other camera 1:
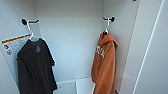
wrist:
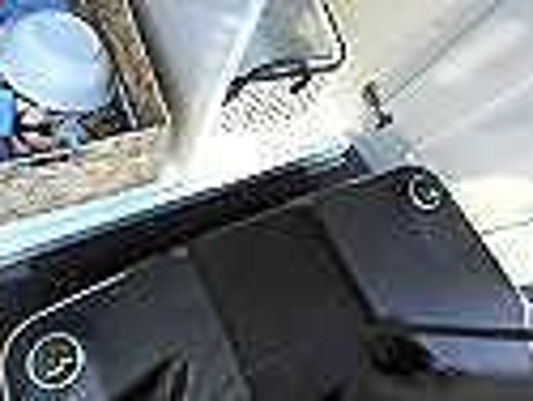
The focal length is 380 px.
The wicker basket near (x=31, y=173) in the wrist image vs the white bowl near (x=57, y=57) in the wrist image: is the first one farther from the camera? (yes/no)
no

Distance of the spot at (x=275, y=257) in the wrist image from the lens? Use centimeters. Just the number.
54

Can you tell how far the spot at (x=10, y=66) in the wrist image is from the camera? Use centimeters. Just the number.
54

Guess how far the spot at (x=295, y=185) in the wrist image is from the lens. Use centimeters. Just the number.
87

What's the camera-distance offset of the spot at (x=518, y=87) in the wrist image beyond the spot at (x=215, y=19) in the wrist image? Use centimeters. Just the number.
21

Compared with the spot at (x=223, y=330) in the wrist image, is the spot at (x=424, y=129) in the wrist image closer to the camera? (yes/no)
no

